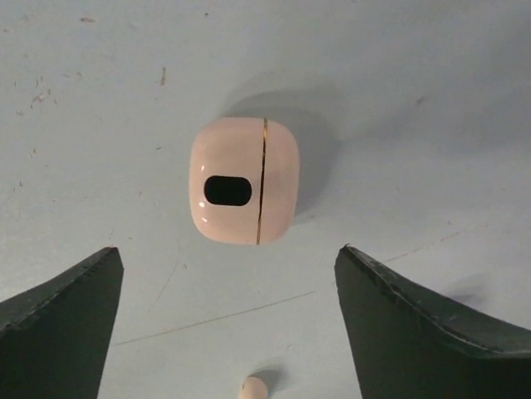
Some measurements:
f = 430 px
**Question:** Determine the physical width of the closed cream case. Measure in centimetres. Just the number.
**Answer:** 4.3

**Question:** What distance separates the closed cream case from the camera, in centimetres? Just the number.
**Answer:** 16.9

